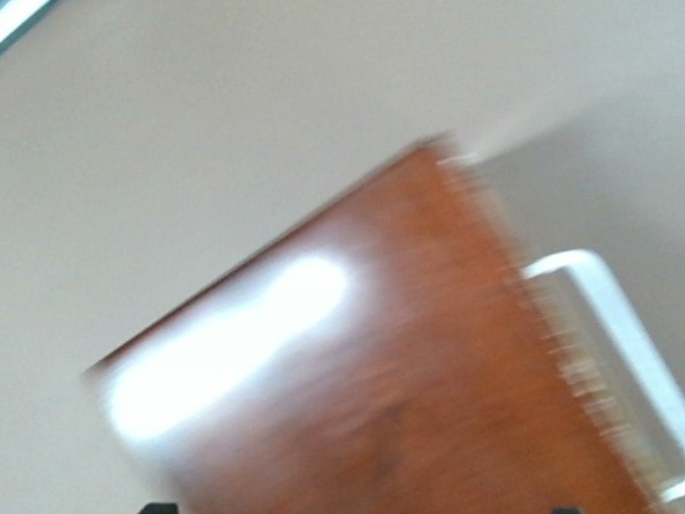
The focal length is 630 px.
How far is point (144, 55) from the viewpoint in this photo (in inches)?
24.38

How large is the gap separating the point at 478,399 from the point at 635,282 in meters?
0.246

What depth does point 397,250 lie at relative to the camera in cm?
33.7

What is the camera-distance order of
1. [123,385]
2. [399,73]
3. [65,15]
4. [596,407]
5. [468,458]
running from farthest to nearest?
1. [65,15]
2. [399,73]
3. [123,385]
4. [468,458]
5. [596,407]

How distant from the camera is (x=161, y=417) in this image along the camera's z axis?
0.390 meters

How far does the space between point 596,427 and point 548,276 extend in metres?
0.226

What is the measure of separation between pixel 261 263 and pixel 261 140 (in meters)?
0.250

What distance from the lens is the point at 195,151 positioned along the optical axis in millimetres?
609

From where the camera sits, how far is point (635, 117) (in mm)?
493

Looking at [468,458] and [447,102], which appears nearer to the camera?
[468,458]

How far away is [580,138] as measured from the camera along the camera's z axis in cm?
50.6

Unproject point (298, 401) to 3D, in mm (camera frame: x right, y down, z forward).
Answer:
(-25, 83, 361)

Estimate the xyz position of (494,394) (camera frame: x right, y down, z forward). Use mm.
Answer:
(81, 73, 325)

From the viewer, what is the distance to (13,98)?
66.5 centimetres

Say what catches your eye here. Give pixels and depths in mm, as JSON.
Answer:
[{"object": "box", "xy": [368, 443], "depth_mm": 349}, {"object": "handle", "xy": [642, 383], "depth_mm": 500}]

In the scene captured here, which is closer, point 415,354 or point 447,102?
point 415,354

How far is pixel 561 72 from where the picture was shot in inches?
20.01

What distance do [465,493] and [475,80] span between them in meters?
0.343
